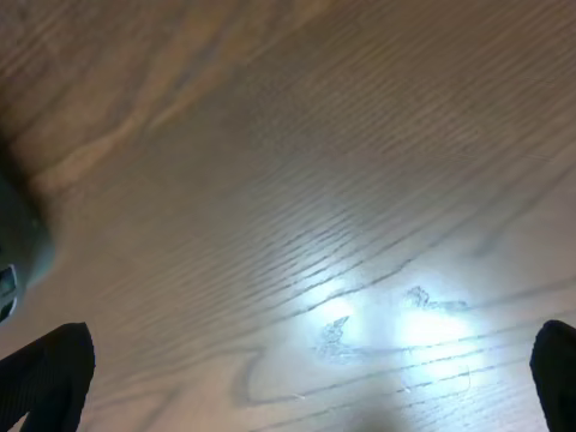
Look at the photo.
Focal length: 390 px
How far off is the spot at <307, 117> from whoever took this picture, in cm? Answer: 24.0
I need to know which of the spot at <11, 17> and the spot at <108, 337> is farther from the camera. Answer: spot at <108, 337>
I want to know how far the spot at <162, 190> is from the camera. (in cm) Answer: 27.9
